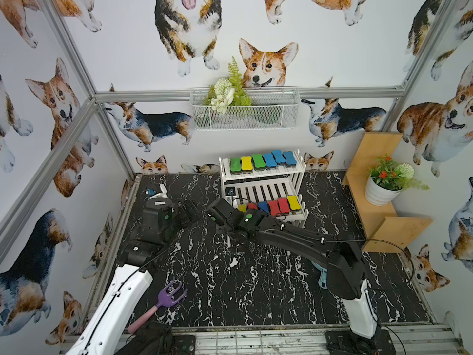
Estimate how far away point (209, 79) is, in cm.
89.7
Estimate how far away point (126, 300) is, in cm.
45.2
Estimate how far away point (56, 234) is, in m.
0.74
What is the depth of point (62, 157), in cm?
73.5
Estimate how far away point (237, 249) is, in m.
0.97
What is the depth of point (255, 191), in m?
1.00
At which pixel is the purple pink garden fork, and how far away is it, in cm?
(166, 298), 85.2 cm
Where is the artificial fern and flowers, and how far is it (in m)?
(225, 93), 0.807 m
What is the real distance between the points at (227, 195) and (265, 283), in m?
0.36
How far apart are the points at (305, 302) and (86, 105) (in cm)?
105.5
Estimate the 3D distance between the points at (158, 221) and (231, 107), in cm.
50.4
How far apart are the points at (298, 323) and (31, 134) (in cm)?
96.1
